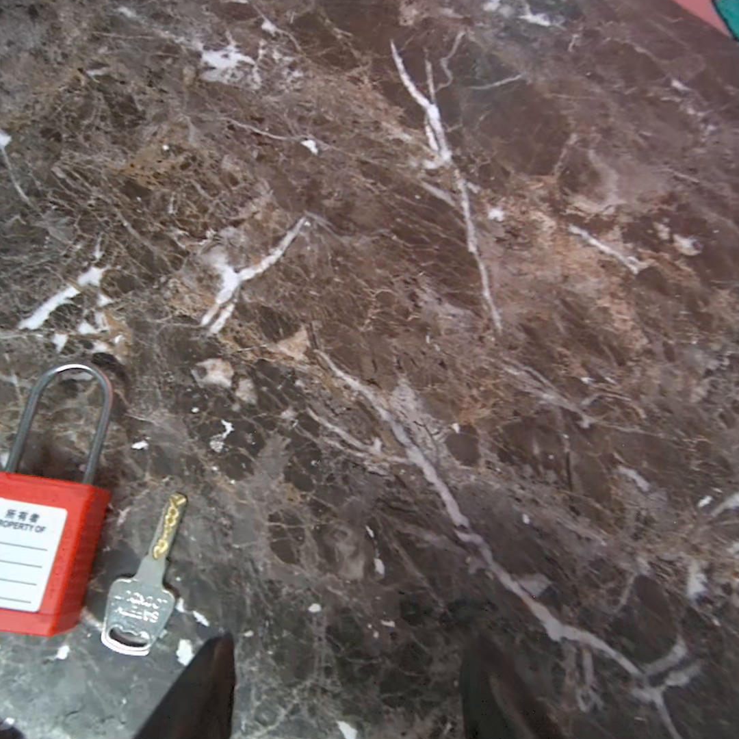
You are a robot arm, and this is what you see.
**Question:** If the red short-shackled padlock near [20, 553] slid into the flat silver key near [141, 601], which way would the flat silver key near [141, 601] get knocked from the camera's view, left or right? Format: JSON
**Answer:** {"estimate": "right"}

**Question:** Going to the red short-shackled padlock near [20, 553] after the flat silver key near [141, 601], would the gripper head right or left? Format: JSON
**Answer:** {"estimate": "left"}

